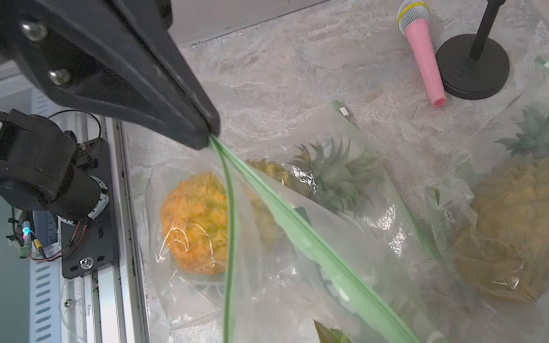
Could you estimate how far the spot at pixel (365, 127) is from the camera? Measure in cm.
50.9 cm

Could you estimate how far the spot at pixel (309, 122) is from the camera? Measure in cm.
50.2 cm

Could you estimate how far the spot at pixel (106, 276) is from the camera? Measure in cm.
49.3 cm

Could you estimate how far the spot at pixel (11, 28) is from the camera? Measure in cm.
14.9 cm

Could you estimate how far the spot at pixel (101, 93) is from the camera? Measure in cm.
16.3 cm

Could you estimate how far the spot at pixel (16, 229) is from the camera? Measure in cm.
55.5 cm

